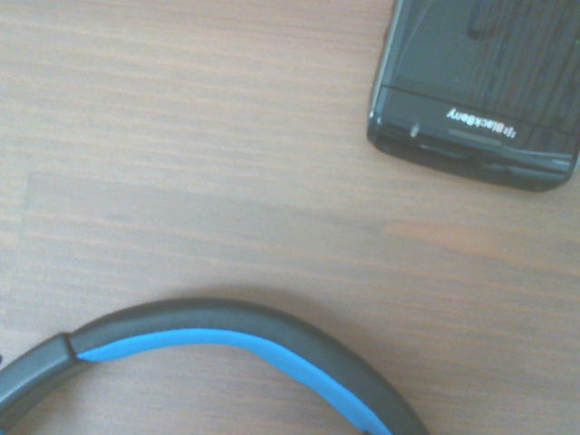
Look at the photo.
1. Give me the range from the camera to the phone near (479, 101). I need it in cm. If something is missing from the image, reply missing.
About 13.2 cm.
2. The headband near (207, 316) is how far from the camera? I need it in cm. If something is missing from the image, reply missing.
Estimated at 12.2 cm.
